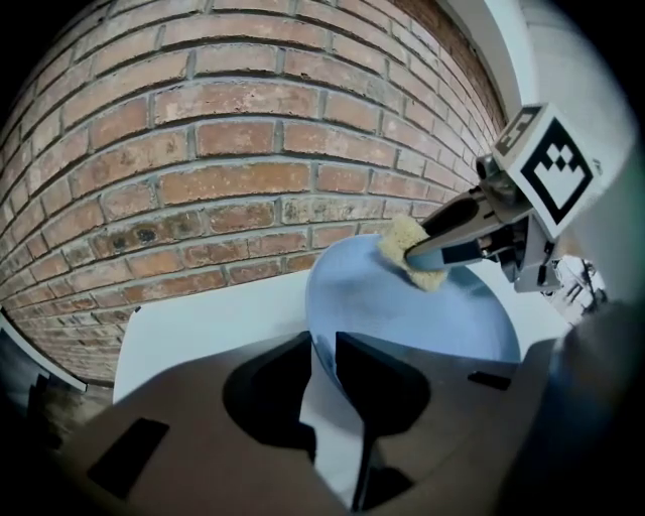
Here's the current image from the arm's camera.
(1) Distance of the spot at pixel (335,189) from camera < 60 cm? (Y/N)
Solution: Y
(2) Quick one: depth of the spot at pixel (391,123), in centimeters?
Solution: 22.9 cm
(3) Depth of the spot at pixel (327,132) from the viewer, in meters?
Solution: 0.204 m
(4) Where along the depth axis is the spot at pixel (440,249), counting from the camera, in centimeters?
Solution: 11.9 cm
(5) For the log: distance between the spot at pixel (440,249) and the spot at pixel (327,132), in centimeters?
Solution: 23.5 cm
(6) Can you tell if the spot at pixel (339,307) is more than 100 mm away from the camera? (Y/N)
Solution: Y
